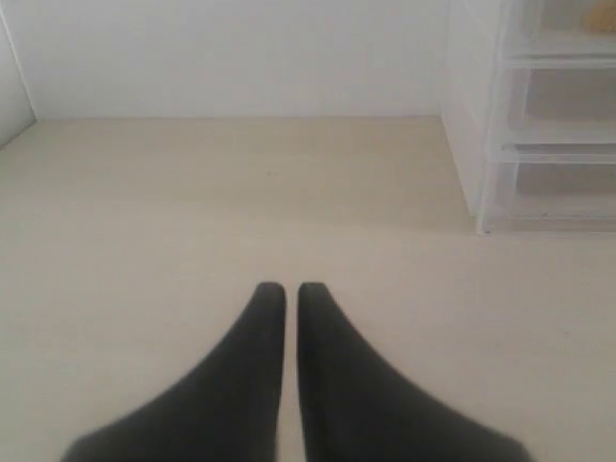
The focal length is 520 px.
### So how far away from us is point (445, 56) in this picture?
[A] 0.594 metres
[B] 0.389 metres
[A] 0.594 metres

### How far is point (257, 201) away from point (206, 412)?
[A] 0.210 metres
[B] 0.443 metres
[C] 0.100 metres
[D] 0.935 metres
[B] 0.443 metres

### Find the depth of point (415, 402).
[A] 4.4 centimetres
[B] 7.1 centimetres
[B] 7.1 centimetres

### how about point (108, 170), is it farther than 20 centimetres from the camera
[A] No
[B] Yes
[B] Yes

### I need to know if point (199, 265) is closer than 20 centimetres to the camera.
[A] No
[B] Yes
[A] No

